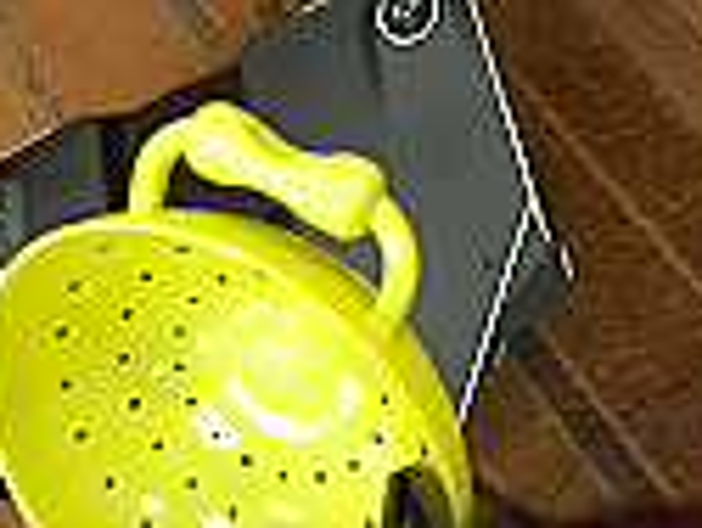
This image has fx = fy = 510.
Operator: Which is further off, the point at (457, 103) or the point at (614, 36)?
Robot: The point at (614, 36).
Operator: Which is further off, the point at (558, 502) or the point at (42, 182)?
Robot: The point at (558, 502).
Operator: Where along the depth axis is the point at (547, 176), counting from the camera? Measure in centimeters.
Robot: ~68.0 cm.
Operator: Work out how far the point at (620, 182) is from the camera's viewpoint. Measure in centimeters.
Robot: ~65.1 cm.
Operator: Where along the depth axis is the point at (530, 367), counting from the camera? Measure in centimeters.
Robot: ~68.6 cm.
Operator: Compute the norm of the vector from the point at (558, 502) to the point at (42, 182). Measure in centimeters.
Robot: ~77.6 cm.
